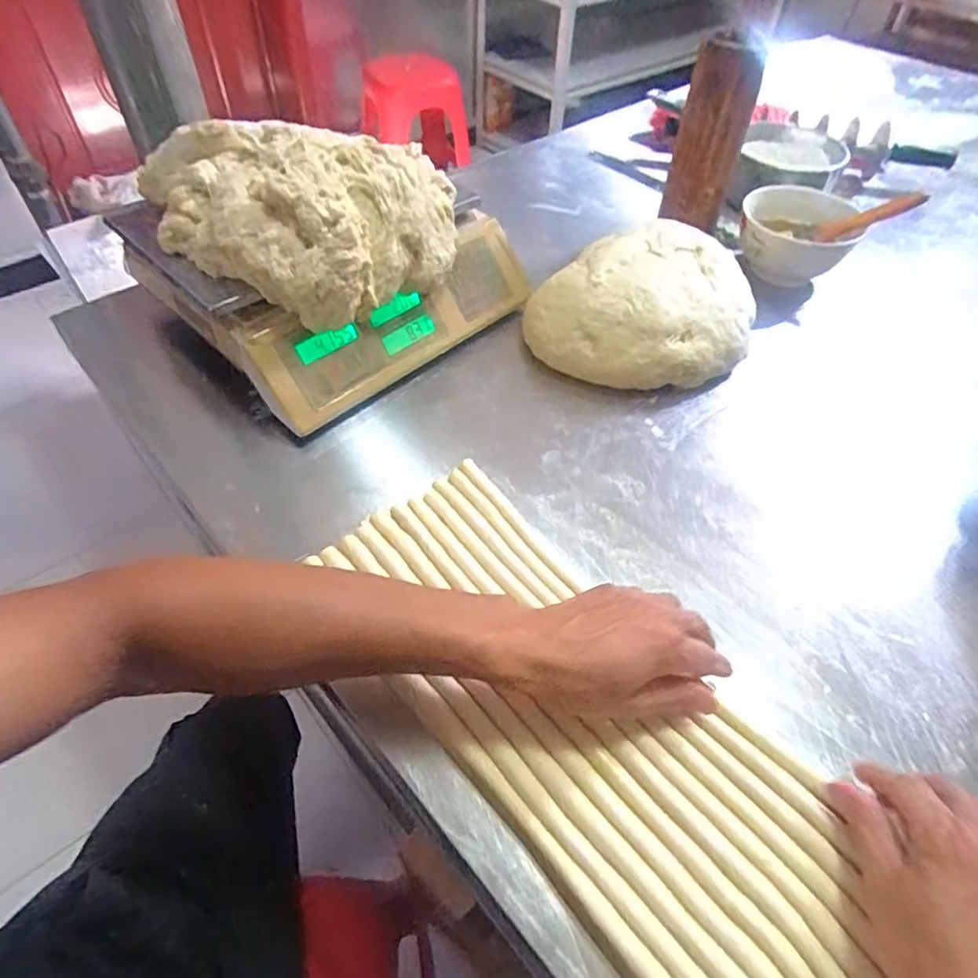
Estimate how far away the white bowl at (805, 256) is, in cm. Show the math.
Opposite edges: (739, 234), (865, 234)
True span ~ 16.3 cm
Span in pixels = 865 - 739 = 126 px
Focal length ~ 630 px
Distance from the camera = focal length * true span / span in pixels = 630 * 16.3 / 126 = 81.5 cm
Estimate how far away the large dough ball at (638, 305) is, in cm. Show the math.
Opposite edges: (523, 308), (756, 308)
True span ~ 25.7 cm
Span in pixels = 756 - 523 = 233 px
Distance from the camera = focal length * true span / span in pixels = 630 * 25.7 / 233 = 69.5 cm
